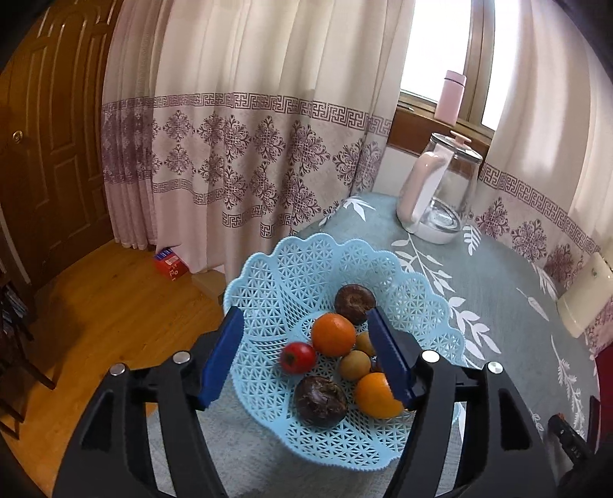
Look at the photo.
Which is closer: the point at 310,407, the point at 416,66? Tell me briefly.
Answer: The point at 310,407, by the look of it.
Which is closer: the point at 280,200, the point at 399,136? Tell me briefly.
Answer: The point at 399,136, by the look of it.
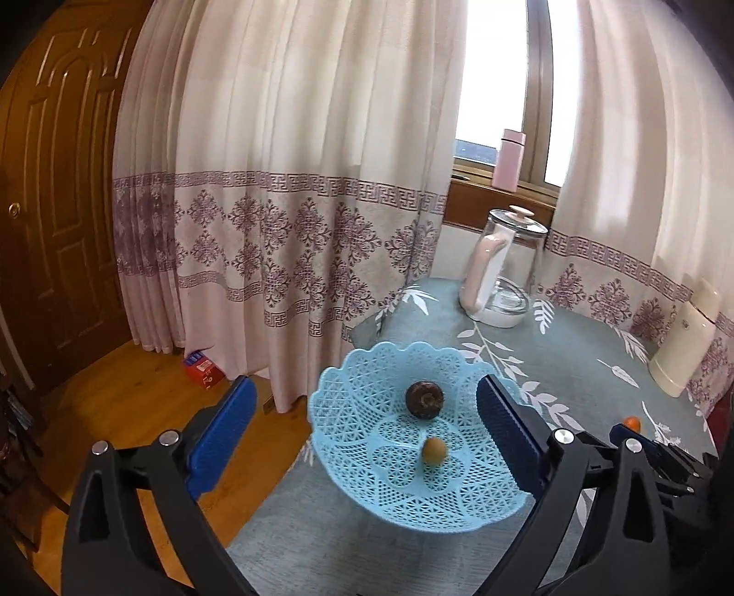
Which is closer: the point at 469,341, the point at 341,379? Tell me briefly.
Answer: The point at 341,379, by the look of it.
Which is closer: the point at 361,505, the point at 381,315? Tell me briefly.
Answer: The point at 361,505, by the look of it.
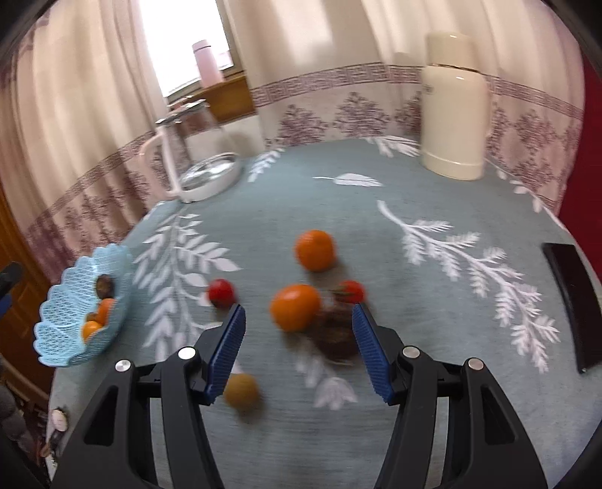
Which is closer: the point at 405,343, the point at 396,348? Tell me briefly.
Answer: The point at 396,348, by the look of it.
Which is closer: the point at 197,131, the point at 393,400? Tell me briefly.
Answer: The point at 393,400, by the look of it.
